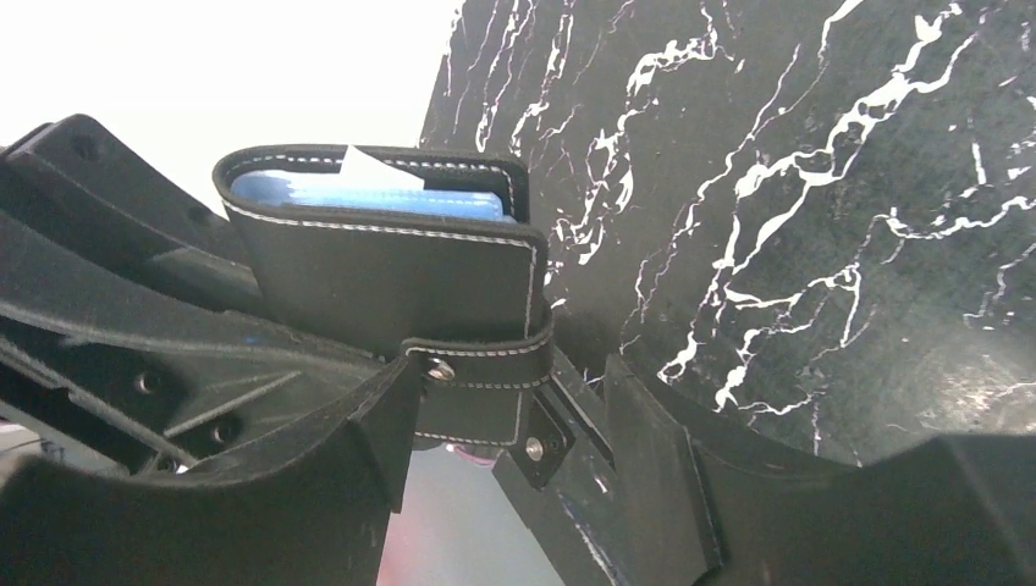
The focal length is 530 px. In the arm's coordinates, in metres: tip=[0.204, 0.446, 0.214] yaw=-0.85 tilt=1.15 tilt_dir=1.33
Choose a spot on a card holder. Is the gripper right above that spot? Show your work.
Card holder: at (397, 281)
Where the gripper would land: (512, 366)
Offset right in the picture ≈ 0.001 m
Offset up in the picture ≈ 0.023 m
Picture right, in the arm's axes = (cos(yaw), sin(yaw)) = (cos(-0.85), sin(-0.85)) = (0.660, -0.751)
Picture up, in the arm's axes = (-sin(yaw), cos(yaw)) = (0.751, 0.660)
Move = offset right · picture right + offset up · picture up = 0.001 · (0.660, -0.751) + 0.023 · (0.751, 0.660) = (0.018, 0.014) m
Goal = tip + move = (0.204, 0.446) + (0.018, 0.014) = (0.222, 0.460) m
Length of the move = √(0.018² + 0.014²) = 0.023 m
Lined up (within 0.02 m)? 0.023 ≥ 0.02, so no
